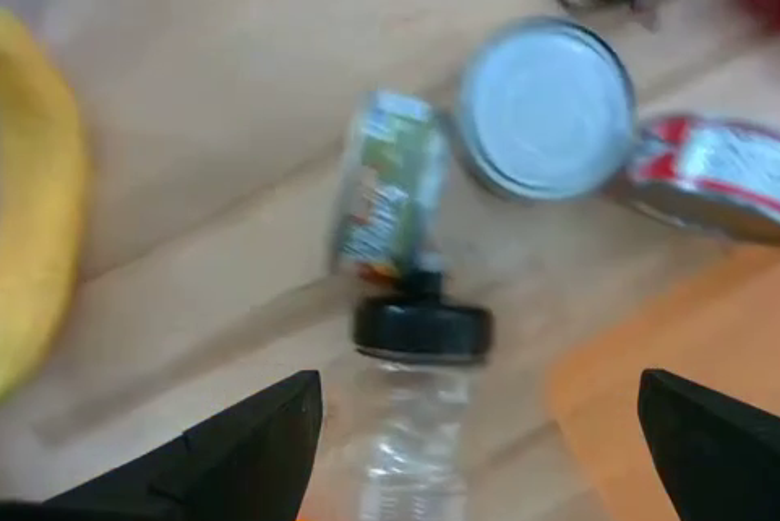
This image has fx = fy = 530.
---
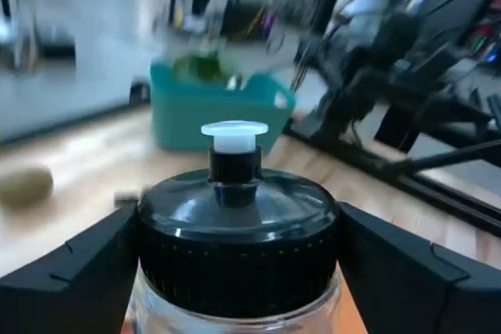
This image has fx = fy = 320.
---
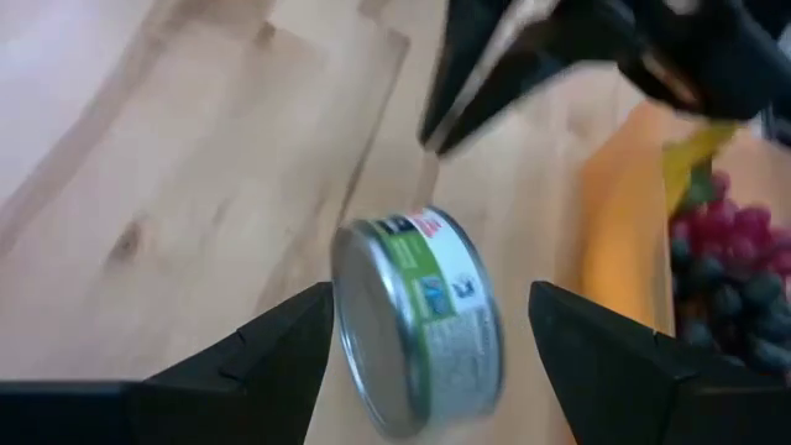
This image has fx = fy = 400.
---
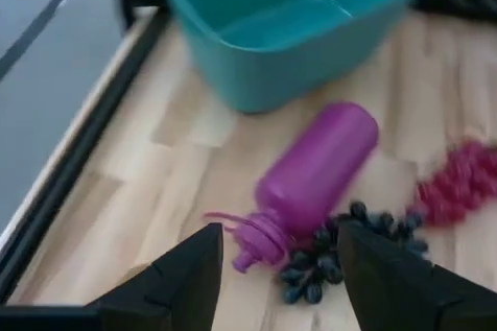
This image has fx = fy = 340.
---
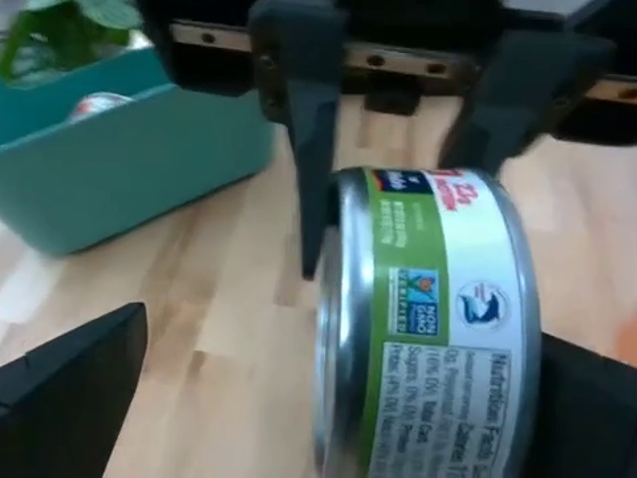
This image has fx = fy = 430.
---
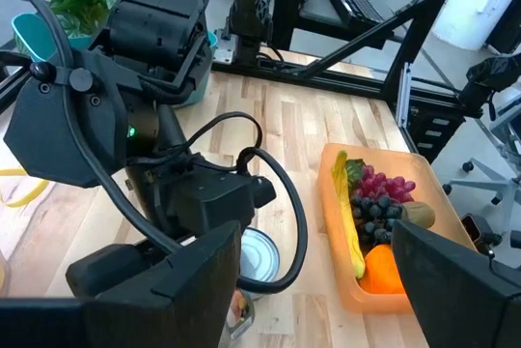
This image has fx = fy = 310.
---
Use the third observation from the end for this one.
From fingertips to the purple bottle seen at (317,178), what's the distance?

~20.2 centimetres.

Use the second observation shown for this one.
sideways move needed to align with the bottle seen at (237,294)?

Left by 0.3 centimetres.

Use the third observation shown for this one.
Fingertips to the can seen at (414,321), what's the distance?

~1.2 centimetres.

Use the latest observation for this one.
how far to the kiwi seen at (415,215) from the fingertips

~39.6 centimetres.

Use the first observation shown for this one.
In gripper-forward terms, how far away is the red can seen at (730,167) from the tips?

~12.7 centimetres.

